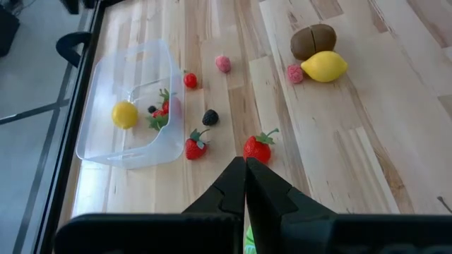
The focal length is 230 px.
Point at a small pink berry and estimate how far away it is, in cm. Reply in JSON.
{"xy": [294, 69], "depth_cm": 34.1}
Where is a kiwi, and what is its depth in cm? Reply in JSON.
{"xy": [313, 39], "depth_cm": 32.8}
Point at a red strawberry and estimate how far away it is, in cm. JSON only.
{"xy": [256, 149], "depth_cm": 29.4}
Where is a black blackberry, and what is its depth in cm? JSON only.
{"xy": [210, 118], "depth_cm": 34.9}
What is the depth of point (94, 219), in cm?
3.3
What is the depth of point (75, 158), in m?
0.42
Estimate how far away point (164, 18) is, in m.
0.52
